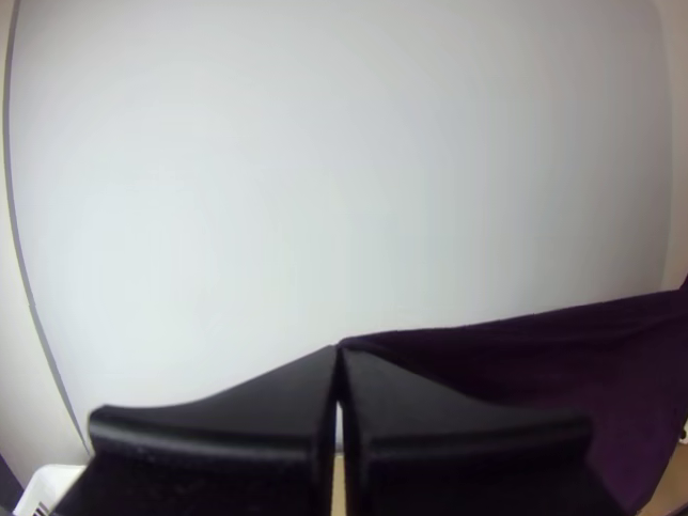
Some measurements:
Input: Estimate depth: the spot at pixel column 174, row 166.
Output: Looks like 49.9 centimeters.
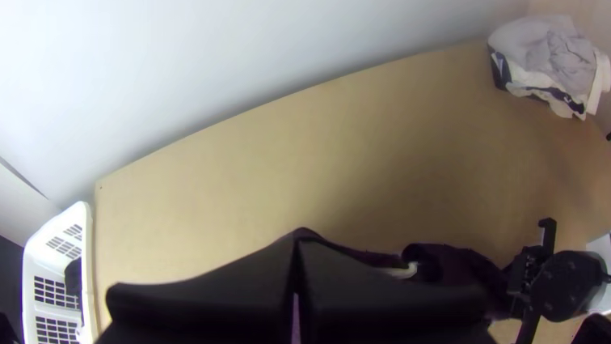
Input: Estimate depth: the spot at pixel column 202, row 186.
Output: Looks like 47.8 centimeters.
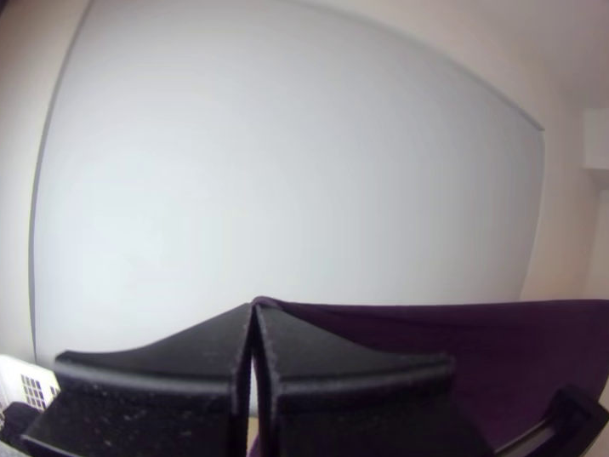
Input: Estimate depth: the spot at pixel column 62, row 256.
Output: Looks like 67.3 centimeters.
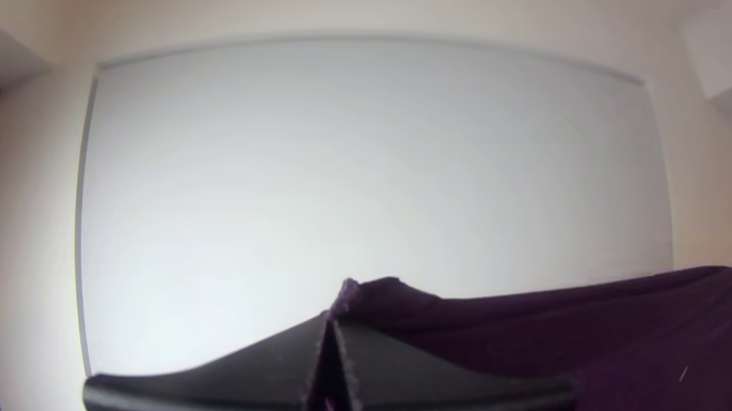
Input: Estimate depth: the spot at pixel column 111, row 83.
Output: Looks like 87.3 centimeters.
